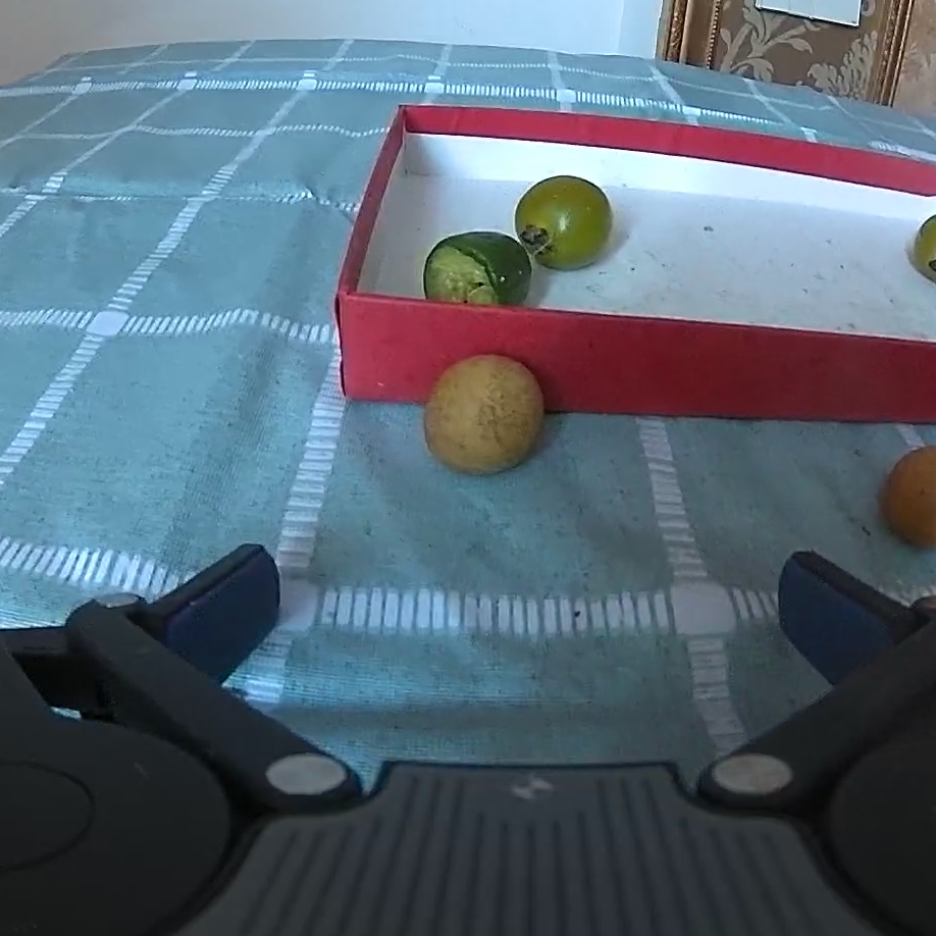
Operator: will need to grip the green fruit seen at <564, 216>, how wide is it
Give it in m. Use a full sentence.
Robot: The true width of the green fruit seen at <564, 216> is 0.034 m.
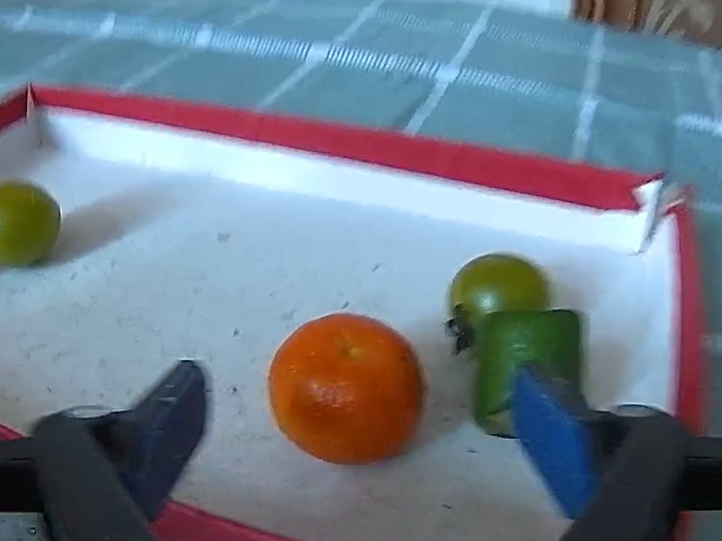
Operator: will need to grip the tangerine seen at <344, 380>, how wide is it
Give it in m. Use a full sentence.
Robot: The true width of the tangerine seen at <344, 380> is 0.042 m.
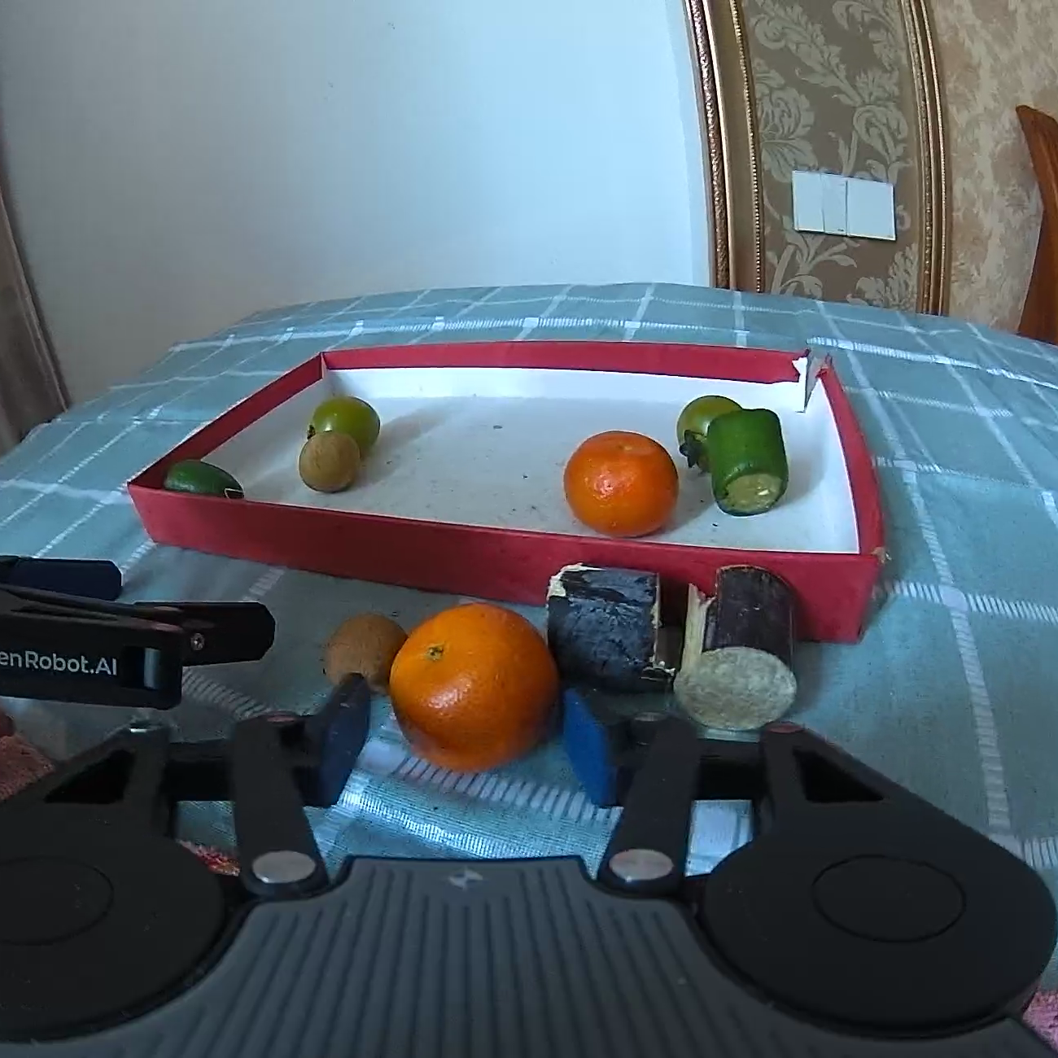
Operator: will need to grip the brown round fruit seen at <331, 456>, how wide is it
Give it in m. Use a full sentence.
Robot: The true width of the brown round fruit seen at <331, 456> is 0.029 m.
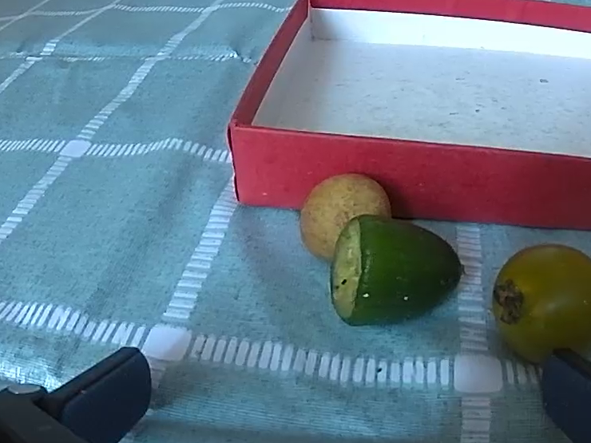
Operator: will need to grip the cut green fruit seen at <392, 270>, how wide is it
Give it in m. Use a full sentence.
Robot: The true width of the cut green fruit seen at <392, 270> is 0.039 m.
